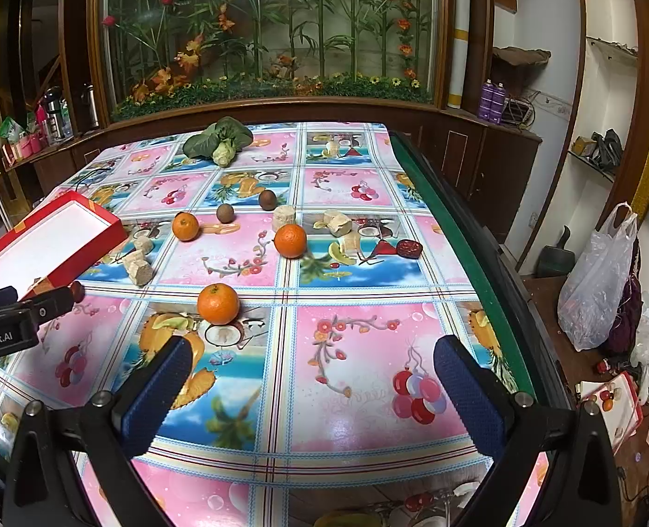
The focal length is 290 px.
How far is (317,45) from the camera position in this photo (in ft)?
3.479

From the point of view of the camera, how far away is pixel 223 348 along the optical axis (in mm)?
205

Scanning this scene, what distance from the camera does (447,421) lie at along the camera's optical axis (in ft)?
0.521

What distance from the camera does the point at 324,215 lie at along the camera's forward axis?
1.073 ft

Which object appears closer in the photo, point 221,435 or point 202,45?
point 221,435

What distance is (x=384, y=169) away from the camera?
47.2cm

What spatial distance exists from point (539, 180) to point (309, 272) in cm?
154.6

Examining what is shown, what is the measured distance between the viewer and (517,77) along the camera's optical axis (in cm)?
99.7

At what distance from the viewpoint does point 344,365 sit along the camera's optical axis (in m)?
0.199

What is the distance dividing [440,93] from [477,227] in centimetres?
117.1

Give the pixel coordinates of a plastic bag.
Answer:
(599, 286)

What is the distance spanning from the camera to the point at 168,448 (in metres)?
0.135

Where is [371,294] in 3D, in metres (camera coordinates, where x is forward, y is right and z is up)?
(0.253, 0.042, -0.028)

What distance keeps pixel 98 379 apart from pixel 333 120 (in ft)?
4.279

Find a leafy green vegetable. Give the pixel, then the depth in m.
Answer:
(218,139), 0.455 m

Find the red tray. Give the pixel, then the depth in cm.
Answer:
(97, 241), 27.0 cm

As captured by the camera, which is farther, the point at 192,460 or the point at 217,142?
the point at 217,142

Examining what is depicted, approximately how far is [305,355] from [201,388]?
0.266ft

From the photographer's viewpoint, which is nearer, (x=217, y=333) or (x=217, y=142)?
(x=217, y=333)

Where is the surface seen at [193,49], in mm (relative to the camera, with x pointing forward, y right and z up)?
(952, -601, 996)
